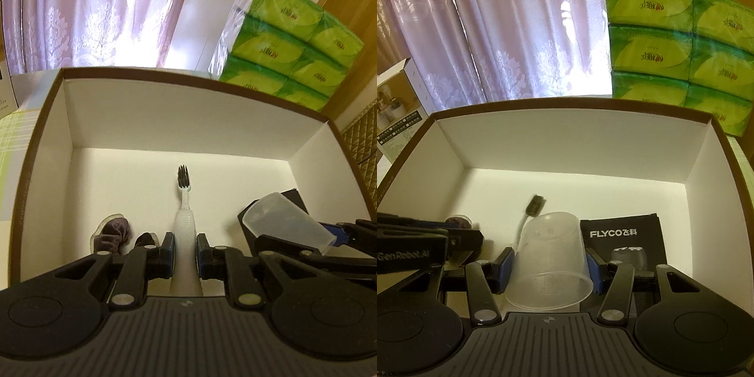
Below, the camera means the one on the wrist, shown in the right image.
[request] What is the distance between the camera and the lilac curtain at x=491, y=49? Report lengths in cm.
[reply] ~100.9 centimetres
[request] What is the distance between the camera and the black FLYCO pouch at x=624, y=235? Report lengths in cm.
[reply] ~19.0 centimetres
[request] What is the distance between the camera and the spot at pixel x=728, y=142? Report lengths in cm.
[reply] ~15.6 centimetres
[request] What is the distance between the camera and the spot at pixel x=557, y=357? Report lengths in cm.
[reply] ~4.0 centimetres
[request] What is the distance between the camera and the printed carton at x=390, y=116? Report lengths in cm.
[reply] ~29.4 centimetres
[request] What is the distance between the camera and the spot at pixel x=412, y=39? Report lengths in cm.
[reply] ~83.4 centimetres
